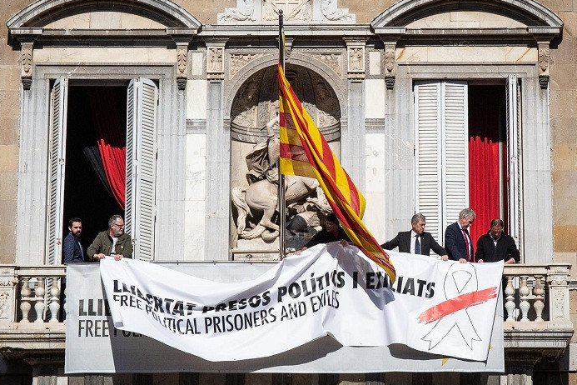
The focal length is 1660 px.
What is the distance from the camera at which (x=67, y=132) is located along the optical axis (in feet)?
83.4

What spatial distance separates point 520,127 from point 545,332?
337cm

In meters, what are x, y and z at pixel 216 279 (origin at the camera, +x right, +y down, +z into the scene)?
(-0.96, 1.17, 22.37)

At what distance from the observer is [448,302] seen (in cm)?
2215

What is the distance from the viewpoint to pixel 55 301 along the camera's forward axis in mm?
22632

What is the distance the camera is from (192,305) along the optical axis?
72.5 ft

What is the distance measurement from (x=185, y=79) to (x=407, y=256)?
4.46 meters

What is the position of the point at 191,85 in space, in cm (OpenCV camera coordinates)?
(-143, -157, 2432)

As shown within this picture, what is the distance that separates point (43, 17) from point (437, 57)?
5819 millimetres

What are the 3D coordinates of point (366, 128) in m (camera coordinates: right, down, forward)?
(1.14, -0.93, 24.12)

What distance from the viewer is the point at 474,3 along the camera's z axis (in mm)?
24417

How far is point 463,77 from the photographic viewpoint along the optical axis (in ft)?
79.8

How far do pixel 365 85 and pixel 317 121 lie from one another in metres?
1.11

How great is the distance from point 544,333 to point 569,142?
316 cm

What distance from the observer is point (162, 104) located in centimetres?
2426

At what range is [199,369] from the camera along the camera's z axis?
22.2m

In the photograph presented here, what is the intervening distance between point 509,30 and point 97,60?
605 cm

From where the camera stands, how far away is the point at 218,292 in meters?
22.1
